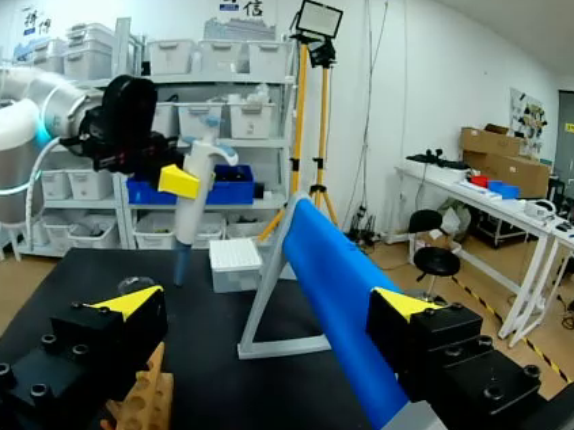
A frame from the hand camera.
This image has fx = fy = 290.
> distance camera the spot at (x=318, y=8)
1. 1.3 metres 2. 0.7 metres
1
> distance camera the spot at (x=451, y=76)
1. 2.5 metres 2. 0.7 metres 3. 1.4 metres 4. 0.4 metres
1
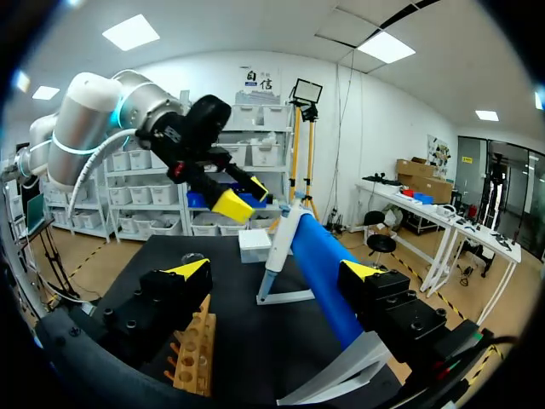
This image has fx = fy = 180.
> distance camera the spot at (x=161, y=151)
0.2 metres
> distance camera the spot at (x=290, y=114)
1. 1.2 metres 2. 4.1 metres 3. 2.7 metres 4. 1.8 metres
4
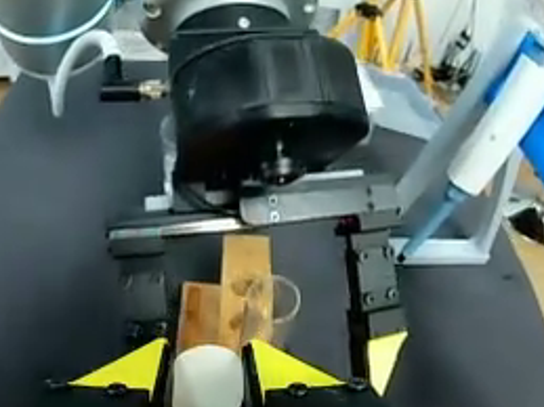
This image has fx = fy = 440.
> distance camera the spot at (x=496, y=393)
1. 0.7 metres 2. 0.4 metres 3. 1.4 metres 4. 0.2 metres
2
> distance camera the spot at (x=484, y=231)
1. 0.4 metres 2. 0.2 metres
1
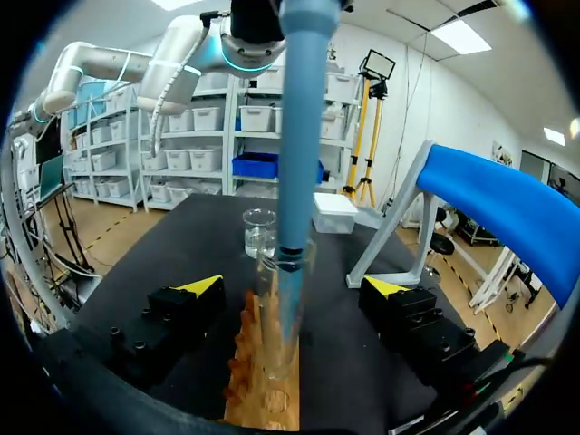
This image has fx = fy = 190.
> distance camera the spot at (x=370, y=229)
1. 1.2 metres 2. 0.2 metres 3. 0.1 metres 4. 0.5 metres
4
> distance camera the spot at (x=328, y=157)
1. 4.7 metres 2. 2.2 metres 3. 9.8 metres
2
